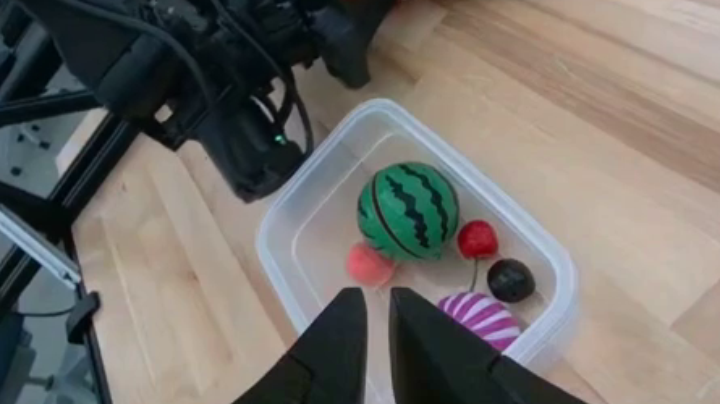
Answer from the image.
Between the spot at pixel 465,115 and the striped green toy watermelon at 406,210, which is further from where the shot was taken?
the spot at pixel 465,115
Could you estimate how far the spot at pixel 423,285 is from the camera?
roughly 34.2 centimeters
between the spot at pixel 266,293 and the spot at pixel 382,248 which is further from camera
the spot at pixel 266,293
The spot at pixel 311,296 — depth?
roughly 31.5 centimeters
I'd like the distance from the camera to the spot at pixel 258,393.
roughly 6.3 centimeters
